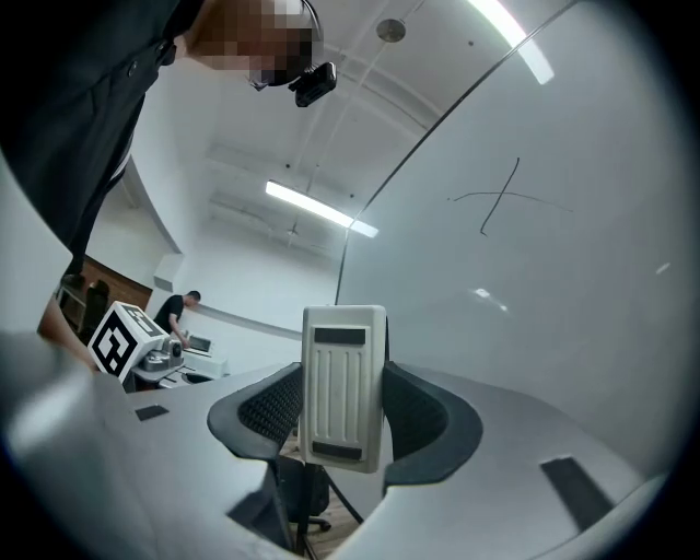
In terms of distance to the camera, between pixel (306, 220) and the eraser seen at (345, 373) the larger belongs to pixel (306, 220).
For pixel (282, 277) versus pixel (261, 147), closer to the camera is pixel (261, 147).
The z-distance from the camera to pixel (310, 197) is 1.8m.
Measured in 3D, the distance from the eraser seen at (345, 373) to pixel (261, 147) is 2.8m.
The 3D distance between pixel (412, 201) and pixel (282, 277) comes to 2.9m.
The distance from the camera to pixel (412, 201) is 0.4m.
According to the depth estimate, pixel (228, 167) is 1.9m from the camera.
